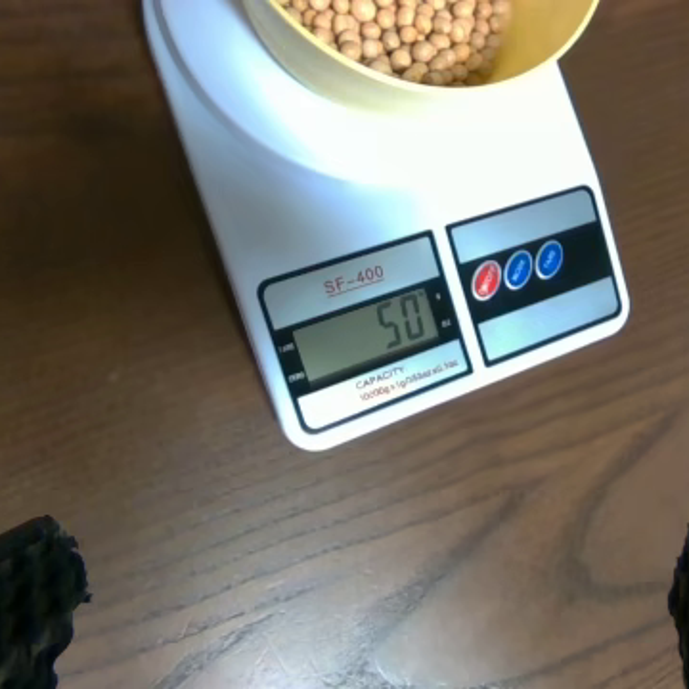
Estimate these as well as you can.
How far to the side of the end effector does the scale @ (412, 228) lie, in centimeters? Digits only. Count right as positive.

1.1

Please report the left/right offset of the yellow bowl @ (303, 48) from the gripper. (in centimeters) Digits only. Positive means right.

-2.0

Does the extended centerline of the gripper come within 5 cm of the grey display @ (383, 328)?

yes

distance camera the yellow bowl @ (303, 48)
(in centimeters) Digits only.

16.5

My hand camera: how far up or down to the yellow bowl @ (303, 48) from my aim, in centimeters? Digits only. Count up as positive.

7.0

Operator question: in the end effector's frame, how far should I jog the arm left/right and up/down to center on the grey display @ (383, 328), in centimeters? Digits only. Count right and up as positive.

(0.1, -2.0)

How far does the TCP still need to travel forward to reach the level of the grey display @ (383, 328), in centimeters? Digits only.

13.1

